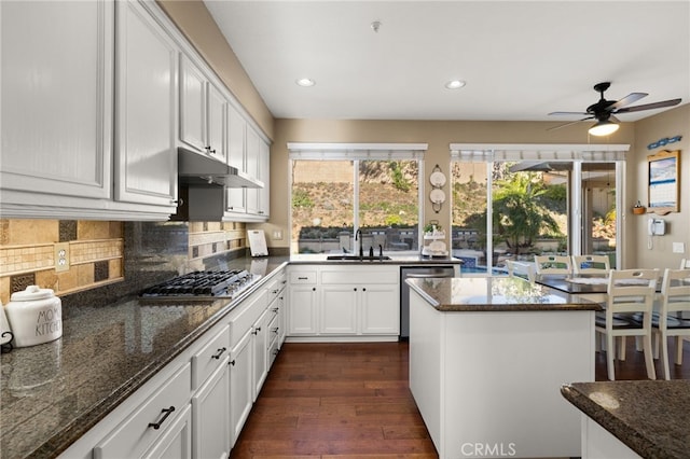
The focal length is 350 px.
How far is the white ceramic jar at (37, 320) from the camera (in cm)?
113.1
